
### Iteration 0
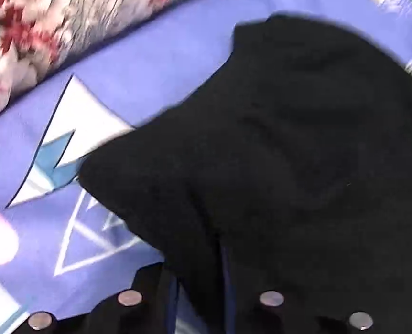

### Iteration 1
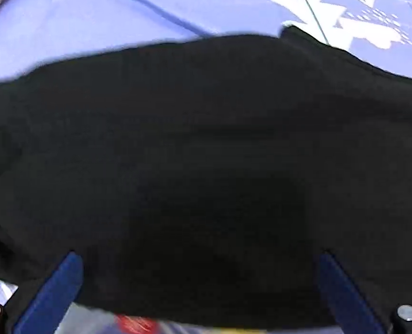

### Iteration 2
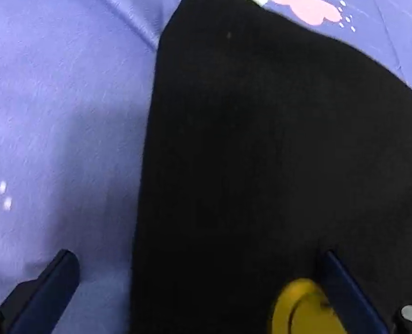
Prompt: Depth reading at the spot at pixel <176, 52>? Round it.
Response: 14 cm

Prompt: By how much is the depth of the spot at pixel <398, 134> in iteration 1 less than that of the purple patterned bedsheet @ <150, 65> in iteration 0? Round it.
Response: 4 cm

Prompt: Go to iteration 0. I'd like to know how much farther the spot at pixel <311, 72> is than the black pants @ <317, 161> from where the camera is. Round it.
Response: 4 cm

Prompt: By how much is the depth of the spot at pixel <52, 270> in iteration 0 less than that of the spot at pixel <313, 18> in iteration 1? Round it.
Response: 14 cm

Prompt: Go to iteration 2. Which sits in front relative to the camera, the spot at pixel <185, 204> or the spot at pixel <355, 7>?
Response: The spot at pixel <185, 204>

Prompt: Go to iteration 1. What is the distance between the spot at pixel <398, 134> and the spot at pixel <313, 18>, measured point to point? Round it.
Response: 17 cm

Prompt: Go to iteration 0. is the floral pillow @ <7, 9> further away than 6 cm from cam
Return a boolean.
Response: True

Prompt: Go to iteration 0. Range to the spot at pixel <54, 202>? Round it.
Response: 16 cm

